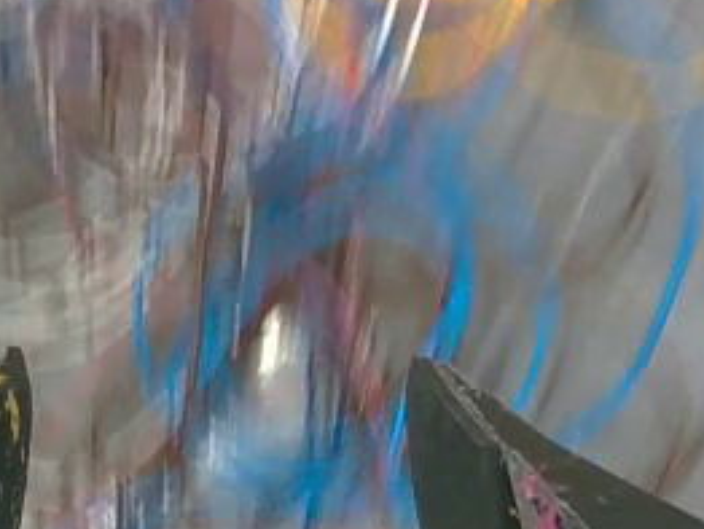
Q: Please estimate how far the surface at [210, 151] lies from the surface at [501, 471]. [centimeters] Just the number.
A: 19.7
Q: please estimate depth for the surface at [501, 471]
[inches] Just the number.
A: 4.1
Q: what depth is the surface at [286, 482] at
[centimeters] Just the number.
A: 26.6
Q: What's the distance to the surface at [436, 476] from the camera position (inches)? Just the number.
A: 5.2
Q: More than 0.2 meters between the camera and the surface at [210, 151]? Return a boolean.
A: true
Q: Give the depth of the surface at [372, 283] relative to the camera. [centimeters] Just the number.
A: 27.4
